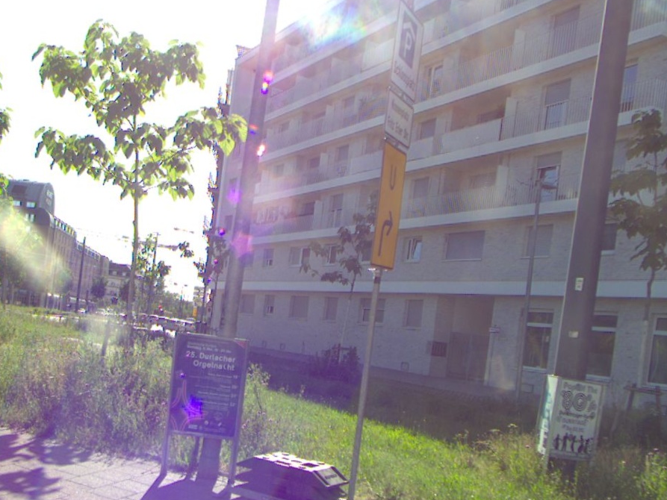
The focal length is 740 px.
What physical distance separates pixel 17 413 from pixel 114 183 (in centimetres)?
480

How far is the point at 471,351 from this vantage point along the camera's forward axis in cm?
3541

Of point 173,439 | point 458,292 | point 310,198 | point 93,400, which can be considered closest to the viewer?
point 173,439

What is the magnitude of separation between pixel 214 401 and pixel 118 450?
1309 millimetres

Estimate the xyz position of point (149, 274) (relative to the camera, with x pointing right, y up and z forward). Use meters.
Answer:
(-10.29, -1.24, 40.50)

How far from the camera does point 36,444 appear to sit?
6.79 meters

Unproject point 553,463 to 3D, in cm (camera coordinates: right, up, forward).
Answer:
(248, -237, 888)

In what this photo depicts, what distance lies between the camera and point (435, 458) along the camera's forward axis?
934 cm

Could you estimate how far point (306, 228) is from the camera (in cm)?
4531

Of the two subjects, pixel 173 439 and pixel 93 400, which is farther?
pixel 93 400

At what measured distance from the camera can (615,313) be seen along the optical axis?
1141 inches

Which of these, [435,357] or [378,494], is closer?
[378,494]

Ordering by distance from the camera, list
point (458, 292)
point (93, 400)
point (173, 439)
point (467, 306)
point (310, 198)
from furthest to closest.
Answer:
1. point (310, 198)
2. point (467, 306)
3. point (458, 292)
4. point (93, 400)
5. point (173, 439)

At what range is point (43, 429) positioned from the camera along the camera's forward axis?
7258mm

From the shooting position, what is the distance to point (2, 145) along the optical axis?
16.2 metres

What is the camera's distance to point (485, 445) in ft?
37.3

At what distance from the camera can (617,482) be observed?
8.12 m

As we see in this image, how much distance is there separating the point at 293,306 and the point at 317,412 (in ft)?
115

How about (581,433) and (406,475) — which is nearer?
(406,475)

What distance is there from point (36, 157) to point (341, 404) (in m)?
7.21

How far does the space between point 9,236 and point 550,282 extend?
27.3m

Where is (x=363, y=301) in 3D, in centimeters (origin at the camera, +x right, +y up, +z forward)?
(153, -280, 4163)

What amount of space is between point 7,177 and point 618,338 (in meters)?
22.2
